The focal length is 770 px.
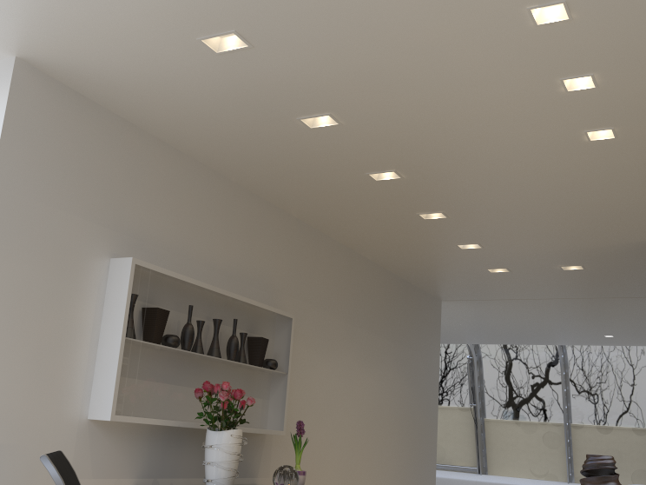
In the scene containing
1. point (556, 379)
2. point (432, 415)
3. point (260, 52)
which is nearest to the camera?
point (260, 52)

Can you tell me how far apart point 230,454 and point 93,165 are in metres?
1.85

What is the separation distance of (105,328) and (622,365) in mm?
11107

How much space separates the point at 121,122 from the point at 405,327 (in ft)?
15.7

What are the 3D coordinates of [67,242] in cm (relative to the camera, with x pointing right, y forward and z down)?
(-141, 420, 0)

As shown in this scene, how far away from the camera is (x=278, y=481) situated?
16.3ft

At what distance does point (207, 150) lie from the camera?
5.10 m

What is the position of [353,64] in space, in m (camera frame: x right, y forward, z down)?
(0.15, 3.80, -0.87)

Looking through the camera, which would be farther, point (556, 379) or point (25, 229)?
point (556, 379)

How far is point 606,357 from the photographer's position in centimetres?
1342

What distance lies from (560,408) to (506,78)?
11176mm

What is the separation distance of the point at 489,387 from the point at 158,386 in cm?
1082

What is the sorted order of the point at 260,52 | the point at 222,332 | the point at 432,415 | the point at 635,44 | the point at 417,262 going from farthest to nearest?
the point at 432,415, the point at 417,262, the point at 222,332, the point at 260,52, the point at 635,44

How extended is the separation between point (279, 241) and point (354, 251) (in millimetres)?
1431

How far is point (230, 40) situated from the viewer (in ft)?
11.9

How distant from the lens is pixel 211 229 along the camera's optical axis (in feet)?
17.7

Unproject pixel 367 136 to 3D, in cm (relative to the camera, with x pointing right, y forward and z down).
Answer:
(27, 467, -64)

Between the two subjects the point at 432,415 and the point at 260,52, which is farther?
the point at 432,415

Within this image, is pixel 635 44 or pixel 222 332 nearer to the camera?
pixel 635 44

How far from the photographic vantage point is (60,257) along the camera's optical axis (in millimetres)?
4143

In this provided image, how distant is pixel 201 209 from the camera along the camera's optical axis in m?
5.31

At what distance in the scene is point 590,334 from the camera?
11.3m

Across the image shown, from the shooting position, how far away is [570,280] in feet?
26.4
